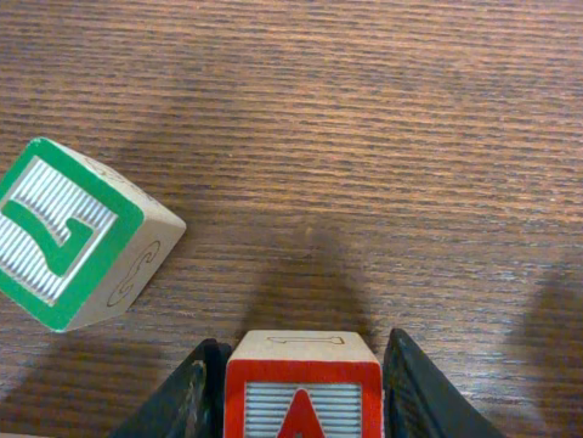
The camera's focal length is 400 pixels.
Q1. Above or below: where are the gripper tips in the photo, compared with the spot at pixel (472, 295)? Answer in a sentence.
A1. The gripper tips appear below the spot at pixel (472, 295) in the photo.

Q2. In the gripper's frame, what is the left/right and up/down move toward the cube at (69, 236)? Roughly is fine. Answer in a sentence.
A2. Lining the jaws up with the cube at (69, 236) requires a translation of 46 millimetres to the left and 33 millimetres up.

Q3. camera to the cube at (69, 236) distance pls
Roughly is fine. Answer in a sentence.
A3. The range from the camera to the cube at (69, 236) is 82 millimetres.

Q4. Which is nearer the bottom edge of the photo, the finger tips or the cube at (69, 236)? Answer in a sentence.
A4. The finger tips are closer to the bottom edge than the cube at (69, 236).

